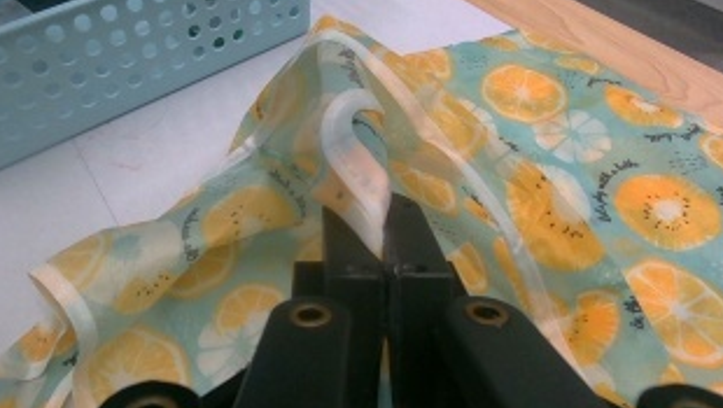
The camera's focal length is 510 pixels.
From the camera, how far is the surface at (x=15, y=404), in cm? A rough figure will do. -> 19cm
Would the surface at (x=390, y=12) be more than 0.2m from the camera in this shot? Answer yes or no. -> yes
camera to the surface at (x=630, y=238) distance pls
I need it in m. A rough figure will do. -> 0.26m
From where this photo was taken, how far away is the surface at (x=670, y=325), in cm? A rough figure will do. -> 24cm
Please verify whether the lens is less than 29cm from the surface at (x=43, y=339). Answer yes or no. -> yes
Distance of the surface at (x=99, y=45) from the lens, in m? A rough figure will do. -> 0.27m
